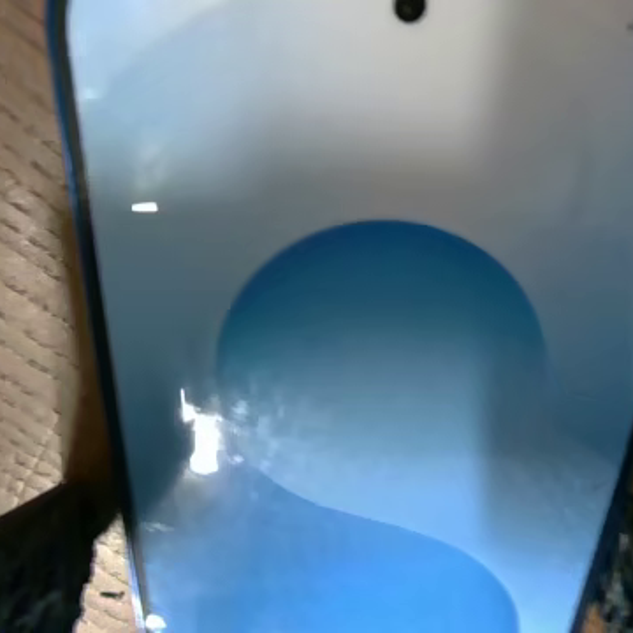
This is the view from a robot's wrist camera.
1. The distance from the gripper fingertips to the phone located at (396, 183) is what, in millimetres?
about 58 millimetres
